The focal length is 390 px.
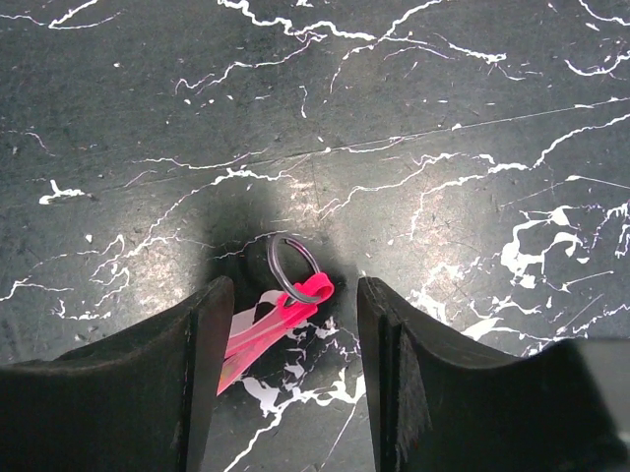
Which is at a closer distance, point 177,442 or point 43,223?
point 177,442

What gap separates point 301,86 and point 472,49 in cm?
7.9

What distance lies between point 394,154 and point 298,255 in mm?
60

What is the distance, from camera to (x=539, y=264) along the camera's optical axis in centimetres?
18.0

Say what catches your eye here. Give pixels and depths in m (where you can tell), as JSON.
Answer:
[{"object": "keyring", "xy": [292, 265]}, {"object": "pink tag", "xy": [258, 332], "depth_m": 0.153}]

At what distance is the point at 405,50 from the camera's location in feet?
0.543

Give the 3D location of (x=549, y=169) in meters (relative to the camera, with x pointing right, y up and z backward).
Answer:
(0.109, 0.033, -0.178)

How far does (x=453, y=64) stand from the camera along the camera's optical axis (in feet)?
0.555

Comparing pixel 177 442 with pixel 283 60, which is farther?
pixel 283 60

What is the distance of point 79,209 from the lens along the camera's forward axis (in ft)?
0.489

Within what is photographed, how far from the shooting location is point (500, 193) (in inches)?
6.90

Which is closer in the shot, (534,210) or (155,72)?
(155,72)

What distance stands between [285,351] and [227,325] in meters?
0.042

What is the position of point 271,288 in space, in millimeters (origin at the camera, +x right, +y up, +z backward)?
(-19, -20, -161)

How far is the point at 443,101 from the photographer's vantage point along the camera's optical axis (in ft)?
0.555

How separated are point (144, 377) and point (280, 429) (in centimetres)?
11.7

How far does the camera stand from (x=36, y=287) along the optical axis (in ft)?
0.485

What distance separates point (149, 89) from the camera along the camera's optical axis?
5.94 inches
